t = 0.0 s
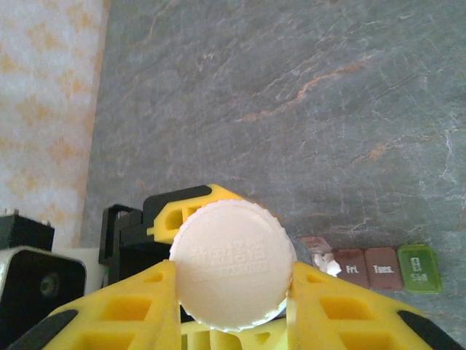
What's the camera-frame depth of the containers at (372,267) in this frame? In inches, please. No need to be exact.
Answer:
11 inches
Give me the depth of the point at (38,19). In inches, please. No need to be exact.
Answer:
21 inches
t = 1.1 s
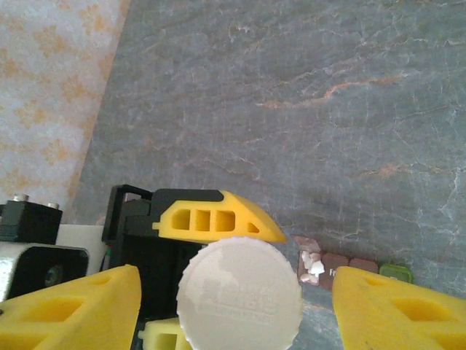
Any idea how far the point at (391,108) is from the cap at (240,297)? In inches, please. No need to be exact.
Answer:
12 inches
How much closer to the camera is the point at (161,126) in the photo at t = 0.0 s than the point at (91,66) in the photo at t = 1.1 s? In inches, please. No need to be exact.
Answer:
5 inches
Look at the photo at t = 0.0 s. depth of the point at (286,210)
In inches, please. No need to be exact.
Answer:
14 inches
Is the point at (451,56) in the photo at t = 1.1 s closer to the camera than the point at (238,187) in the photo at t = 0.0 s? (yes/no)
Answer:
yes
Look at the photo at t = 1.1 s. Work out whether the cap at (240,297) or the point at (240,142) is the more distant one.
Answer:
the point at (240,142)
